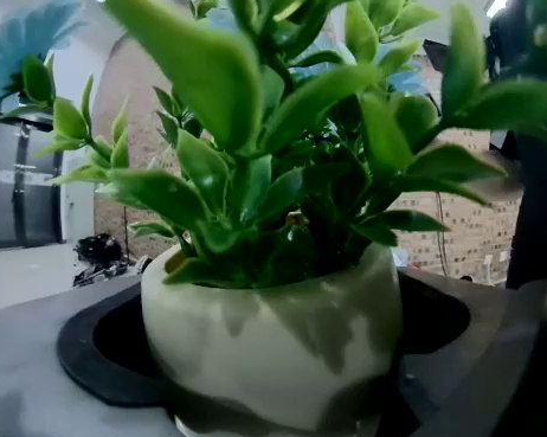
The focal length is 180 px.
The estimated depth of the surface at (120, 213) from the camera is 2.42 meters.
Between the surface at (140, 120) and the surface at (167, 166), the distance is 1.10 meters.
Between the surface at (145, 261) and the surface at (121, 75), the more distant from the lens is the surface at (121, 75).
The surface at (140, 120) appears at a camera distance of 2.10 meters.
